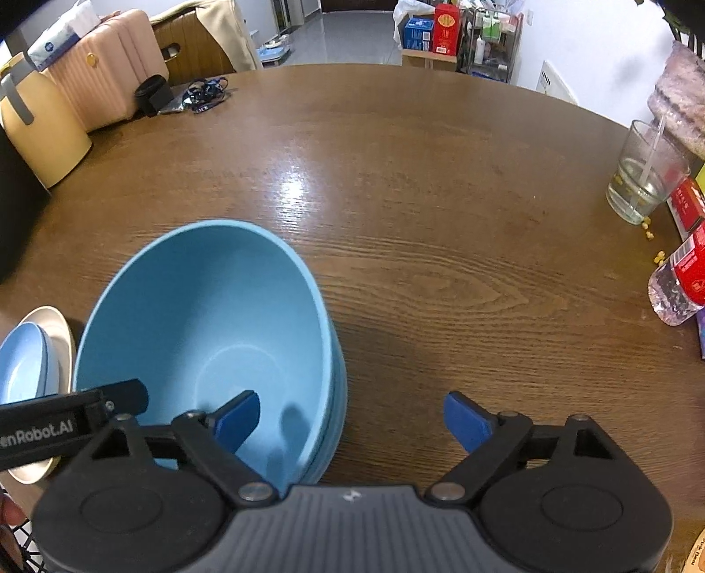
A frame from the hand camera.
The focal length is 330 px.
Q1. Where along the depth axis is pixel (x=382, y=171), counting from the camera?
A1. The depth is 30.8 cm.

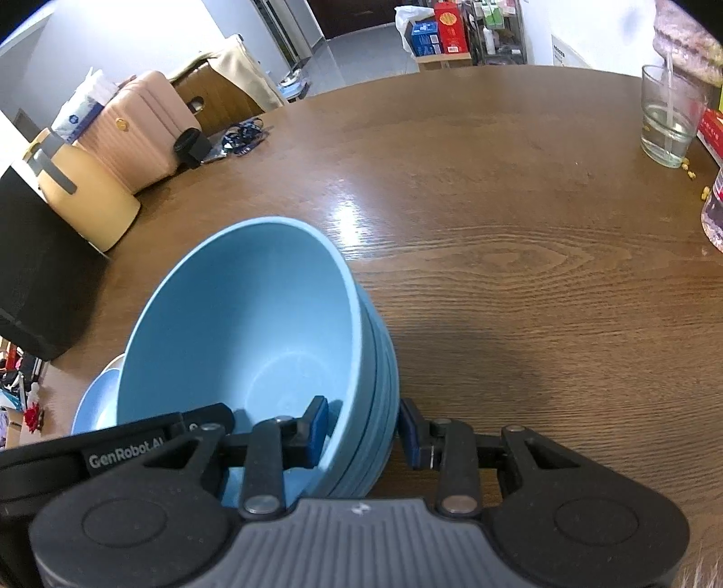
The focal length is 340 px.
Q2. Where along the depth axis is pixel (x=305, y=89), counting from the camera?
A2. The depth is 236.4 cm.

